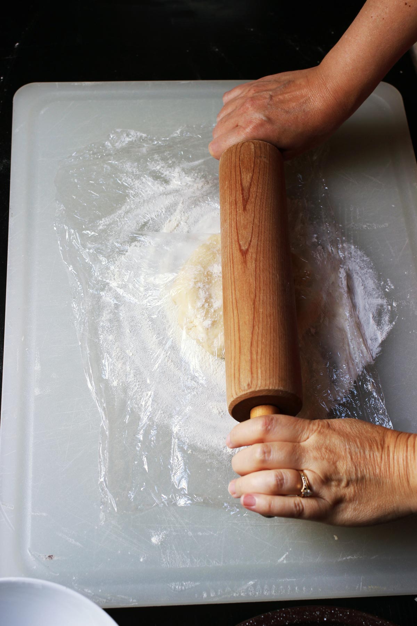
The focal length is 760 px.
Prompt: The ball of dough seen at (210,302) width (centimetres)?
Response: 14.3

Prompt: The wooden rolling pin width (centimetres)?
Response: 5.9

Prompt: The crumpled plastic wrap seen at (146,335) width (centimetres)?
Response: 29.7

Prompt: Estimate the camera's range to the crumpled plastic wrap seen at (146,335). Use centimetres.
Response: 73.5

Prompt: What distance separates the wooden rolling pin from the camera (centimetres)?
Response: 65.3

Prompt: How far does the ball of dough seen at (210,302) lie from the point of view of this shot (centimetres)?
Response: 72.0

